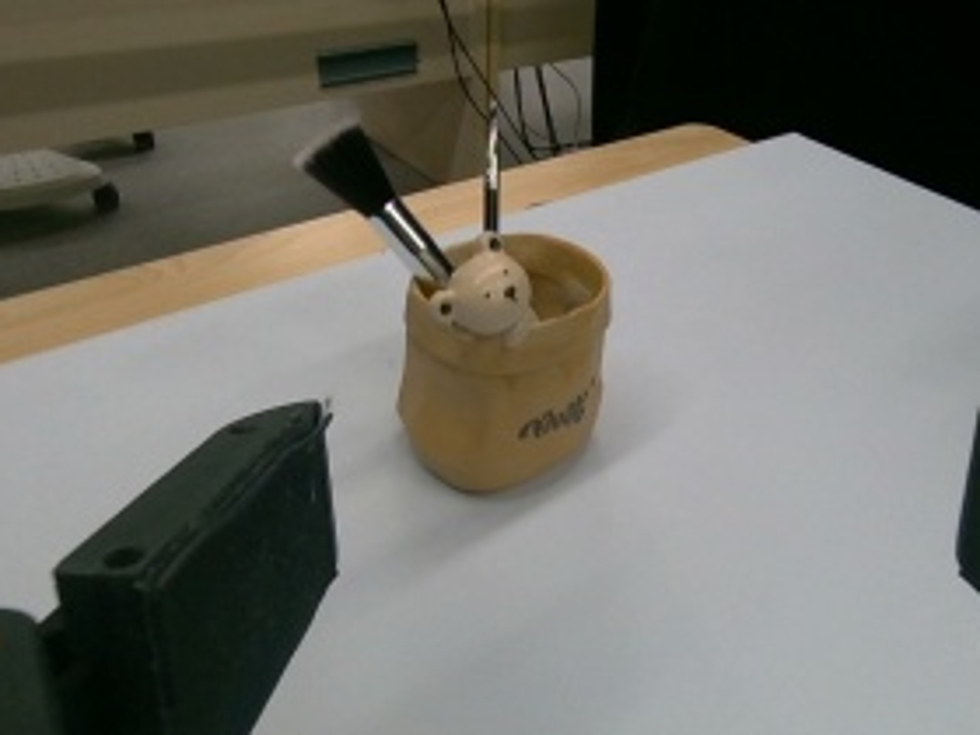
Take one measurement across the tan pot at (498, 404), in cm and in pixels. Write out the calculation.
Actual size: about 7.3 cm
Edge pixels: (406, 355), (598, 370)
Size in pixels = sqrt((598 - 406)^2 + (370 - 355)^2) = 193 px
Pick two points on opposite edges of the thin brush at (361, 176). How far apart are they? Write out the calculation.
Actual size: about 5.1 cm
Edge pixels: (321, 141), (436, 243)
Size in pixels = sqrt((436 - 321)^2 + (243 - 141)^2) = 154 px
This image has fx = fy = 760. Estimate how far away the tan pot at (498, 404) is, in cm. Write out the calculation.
Distance = focal length * actual size / size in pixels = 760 * 7.3 / 193 = 28.7 cm
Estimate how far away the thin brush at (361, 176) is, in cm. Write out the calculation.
Distance = focal length * actual size / size in pixels = 760 * 5.1 / 154 = 25.2 cm
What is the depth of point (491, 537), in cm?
28.9
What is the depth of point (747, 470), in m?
0.33
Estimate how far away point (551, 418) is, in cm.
29.1
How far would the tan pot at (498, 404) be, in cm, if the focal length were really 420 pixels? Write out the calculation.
Distance = focal length * actual size / size in pixels = 420 * 7.3 / 193 = 15.9 cm
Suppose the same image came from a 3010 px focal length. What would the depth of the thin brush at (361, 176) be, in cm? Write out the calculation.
Distance = focal length * actual size / size in pixels = 3010 * 5.1 / 154 = 99.7 cm
